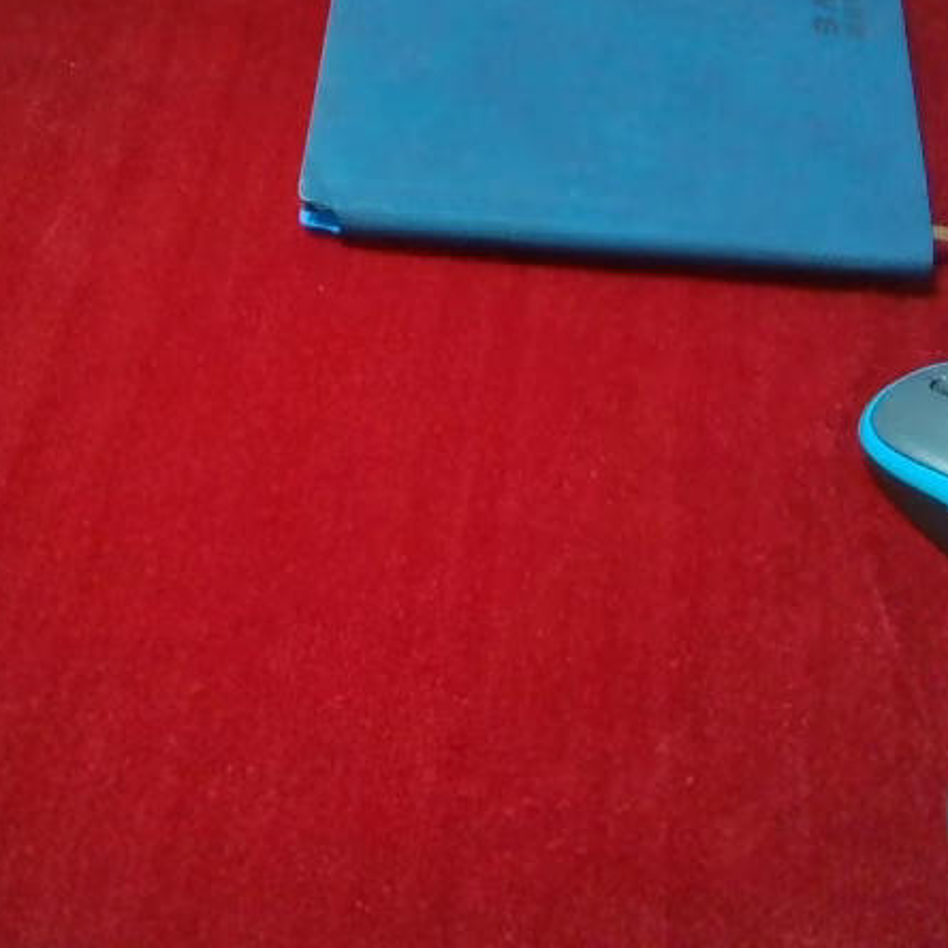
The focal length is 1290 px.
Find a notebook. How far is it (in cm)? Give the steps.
Pixel: (586, 88)
Opposite edges: (321, 65), (915, 107)
Span in the image = sqrt((915 - 321)**2 + (107 - 65)**2) = 595 px
True span ~ 21.0 cm
Depth = focal length * true span / span in the image = 1290 * 21.0 / 595 = 45.5 cm
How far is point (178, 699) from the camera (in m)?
0.364
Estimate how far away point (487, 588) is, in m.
0.382
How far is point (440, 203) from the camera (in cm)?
43.9
